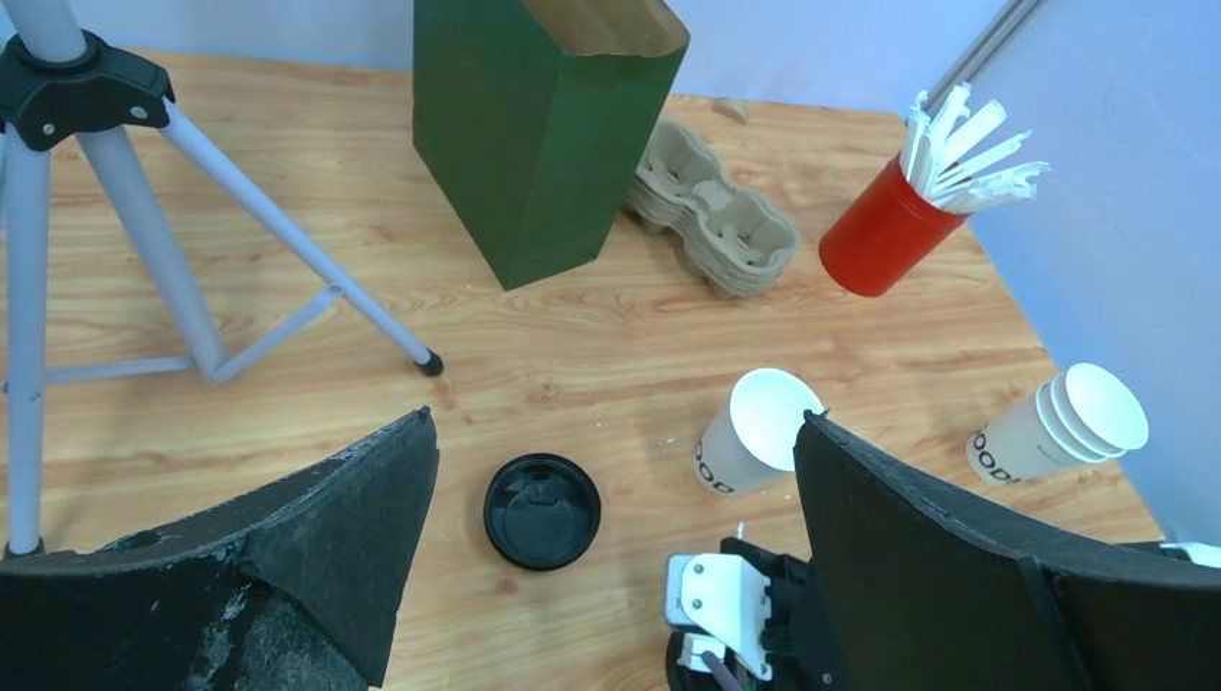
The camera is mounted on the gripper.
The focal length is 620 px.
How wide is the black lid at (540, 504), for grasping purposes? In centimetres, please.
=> 9.1 centimeters
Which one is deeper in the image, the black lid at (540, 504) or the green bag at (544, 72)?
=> The black lid
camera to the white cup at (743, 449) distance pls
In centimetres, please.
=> 48.0 centimeters
